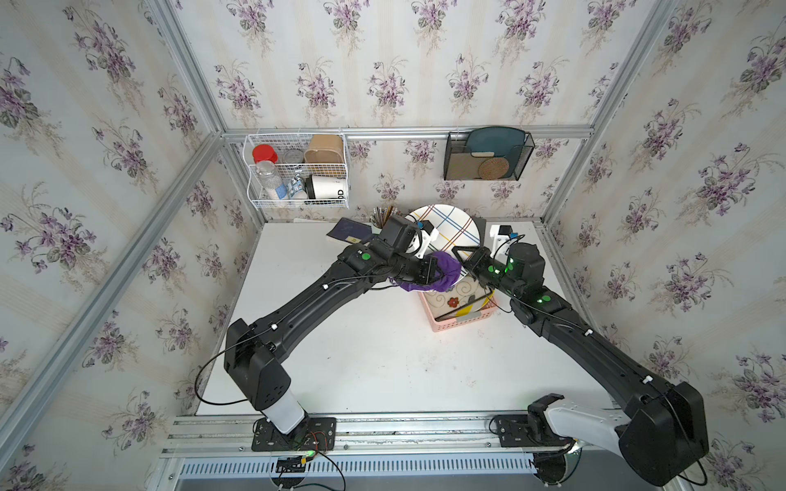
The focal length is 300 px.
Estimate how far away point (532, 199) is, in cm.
120.7
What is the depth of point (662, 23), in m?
0.737
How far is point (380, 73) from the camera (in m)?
0.861
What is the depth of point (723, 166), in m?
0.621
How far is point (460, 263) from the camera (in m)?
0.712
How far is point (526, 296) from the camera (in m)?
0.593
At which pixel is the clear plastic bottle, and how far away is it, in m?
(265, 170), 0.868 m
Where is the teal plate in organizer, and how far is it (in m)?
(508, 143), 0.964 m
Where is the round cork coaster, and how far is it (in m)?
(491, 168), 0.987 m
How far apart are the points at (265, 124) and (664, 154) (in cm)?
113.4
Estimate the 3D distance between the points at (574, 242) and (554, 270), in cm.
14.4
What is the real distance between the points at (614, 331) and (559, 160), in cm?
59.1
